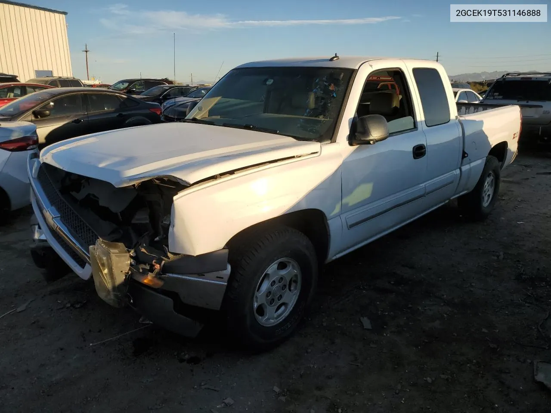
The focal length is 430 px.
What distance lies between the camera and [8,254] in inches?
178

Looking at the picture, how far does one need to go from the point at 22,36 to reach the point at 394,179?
33.3 metres

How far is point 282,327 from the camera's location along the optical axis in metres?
3.06

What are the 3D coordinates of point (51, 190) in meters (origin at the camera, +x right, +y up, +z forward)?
(-1.66, 0.12, 3.21)

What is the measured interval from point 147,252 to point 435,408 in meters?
1.92

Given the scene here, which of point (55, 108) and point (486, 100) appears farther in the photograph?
point (486, 100)

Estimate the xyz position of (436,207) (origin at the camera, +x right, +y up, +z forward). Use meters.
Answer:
(1.74, -0.01, 4.69)

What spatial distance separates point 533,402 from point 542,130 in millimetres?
9263

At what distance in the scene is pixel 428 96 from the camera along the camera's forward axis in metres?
4.34

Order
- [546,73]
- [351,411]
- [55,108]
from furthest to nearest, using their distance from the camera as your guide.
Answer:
1. [546,73]
2. [55,108]
3. [351,411]

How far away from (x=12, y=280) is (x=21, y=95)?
1133cm

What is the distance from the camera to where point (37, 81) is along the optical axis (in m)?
18.8

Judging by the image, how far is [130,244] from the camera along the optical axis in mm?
2793

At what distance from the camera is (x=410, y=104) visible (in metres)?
4.11

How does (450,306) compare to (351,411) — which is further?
(450,306)

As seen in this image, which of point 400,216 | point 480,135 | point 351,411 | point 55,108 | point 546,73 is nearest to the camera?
point 351,411

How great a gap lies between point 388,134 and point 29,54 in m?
33.4

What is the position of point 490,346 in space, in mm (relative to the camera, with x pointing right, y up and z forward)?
(1564, -1016, 3156)

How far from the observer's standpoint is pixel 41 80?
18.6m

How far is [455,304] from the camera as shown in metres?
3.74

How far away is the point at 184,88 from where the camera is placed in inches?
706

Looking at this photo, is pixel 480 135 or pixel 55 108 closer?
pixel 480 135

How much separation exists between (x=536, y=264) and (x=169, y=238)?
3.96 m
